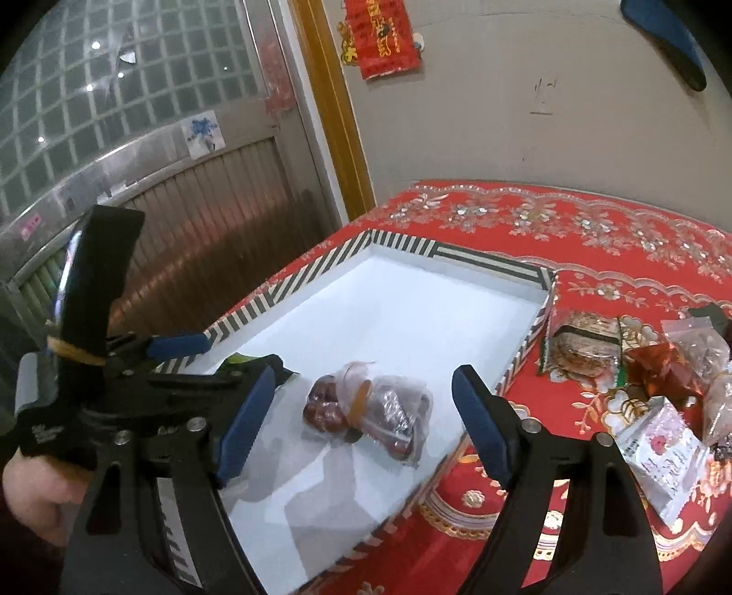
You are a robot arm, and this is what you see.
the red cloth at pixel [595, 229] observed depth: 29.0 centimeters.
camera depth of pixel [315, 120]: 57.8 centimeters.
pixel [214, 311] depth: 51.2 centimeters.
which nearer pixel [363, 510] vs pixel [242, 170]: Pixel [363, 510].
